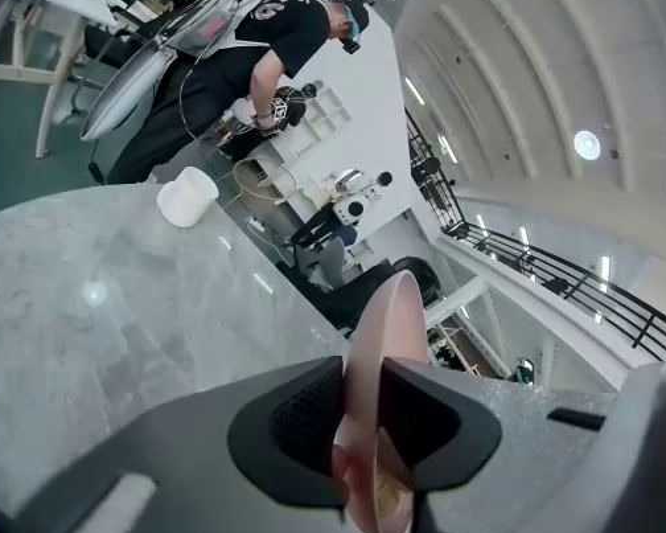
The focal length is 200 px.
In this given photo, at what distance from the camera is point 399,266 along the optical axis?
2.819 feet

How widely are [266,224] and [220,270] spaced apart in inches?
86.19

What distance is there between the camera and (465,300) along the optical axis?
318.9cm

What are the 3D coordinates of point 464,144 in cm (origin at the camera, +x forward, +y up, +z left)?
(451.0, 362.5, -377.3)

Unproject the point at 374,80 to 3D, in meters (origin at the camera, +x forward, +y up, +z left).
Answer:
(2.511, 3.106, -0.588)

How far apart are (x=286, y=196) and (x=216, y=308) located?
10.906 feet

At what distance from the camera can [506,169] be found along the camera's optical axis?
13.062ft

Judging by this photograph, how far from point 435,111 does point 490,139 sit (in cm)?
173.5

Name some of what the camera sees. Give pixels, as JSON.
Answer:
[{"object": "plate", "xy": [390, 320]}]

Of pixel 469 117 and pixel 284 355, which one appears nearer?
pixel 284 355

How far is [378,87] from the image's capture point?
257.7 centimetres

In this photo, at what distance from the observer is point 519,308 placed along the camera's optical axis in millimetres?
2416

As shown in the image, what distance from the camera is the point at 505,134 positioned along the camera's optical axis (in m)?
3.332

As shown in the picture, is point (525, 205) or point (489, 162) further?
point (489, 162)

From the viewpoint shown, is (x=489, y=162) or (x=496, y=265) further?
(x=489, y=162)

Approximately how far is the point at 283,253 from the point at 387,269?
5.928ft

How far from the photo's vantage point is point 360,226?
3.660 m

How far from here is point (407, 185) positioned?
133.16 inches
